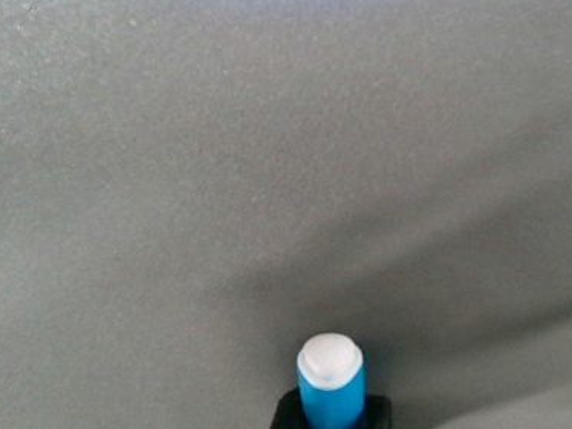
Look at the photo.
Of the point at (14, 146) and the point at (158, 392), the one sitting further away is the point at (158, 392).
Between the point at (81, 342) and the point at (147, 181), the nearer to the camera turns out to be the point at (147, 181).
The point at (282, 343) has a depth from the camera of fourteen centimetres.
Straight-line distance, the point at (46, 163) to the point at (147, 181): two centimetres.
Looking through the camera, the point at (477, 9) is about ten centimetres away.
